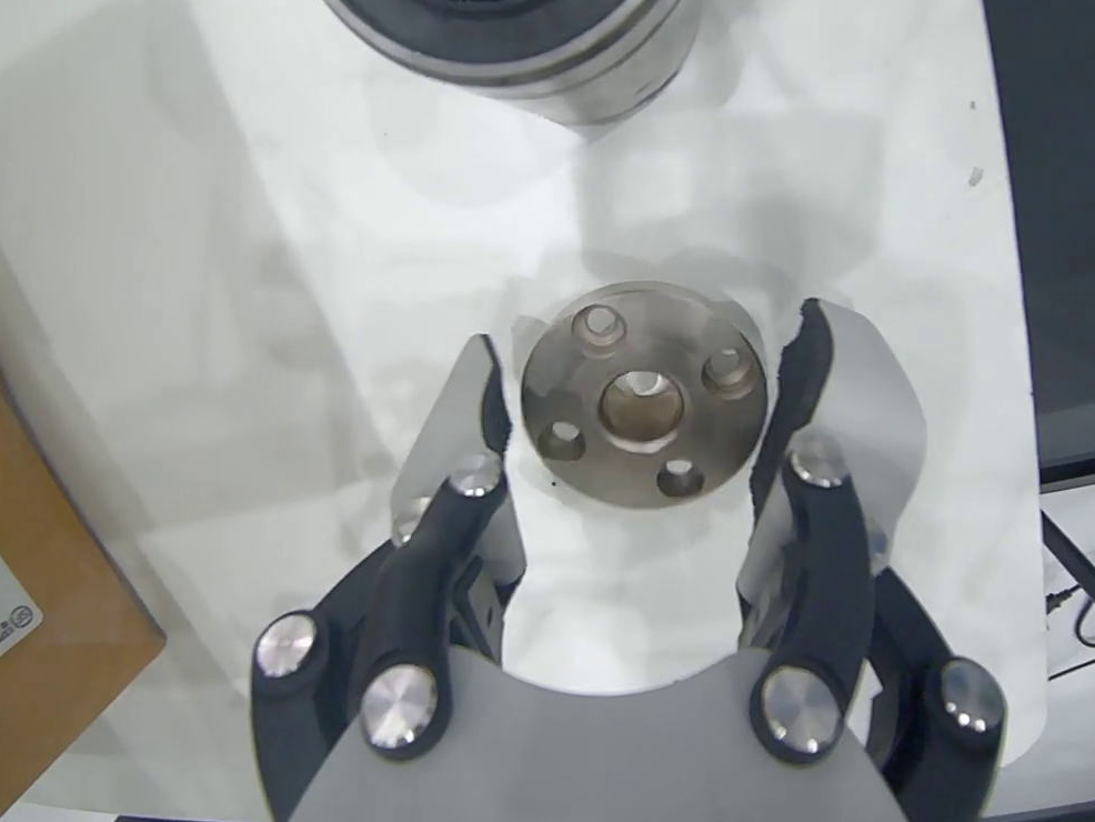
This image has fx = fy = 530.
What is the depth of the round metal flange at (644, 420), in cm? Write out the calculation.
Real size ≈ 5.1 cm
Opposite edges: (644, 282), (644, 507)
Size in pixels = 507 - 282 = 225 px
Depth = focal length · real size / size in pixels = 530 · 5.1 / 225 = 12.0 cm
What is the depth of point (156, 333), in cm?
15.9
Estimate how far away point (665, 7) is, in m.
0.064
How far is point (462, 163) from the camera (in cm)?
13.1
